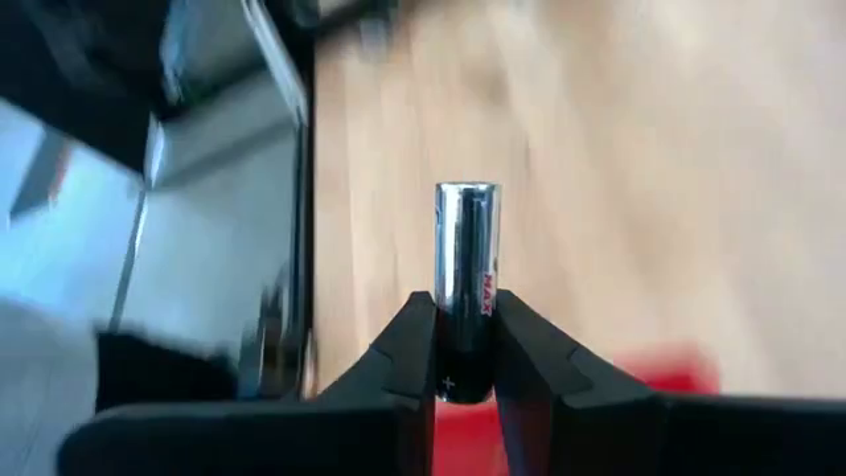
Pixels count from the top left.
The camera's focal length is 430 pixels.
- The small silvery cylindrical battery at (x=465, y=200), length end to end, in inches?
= 1.8
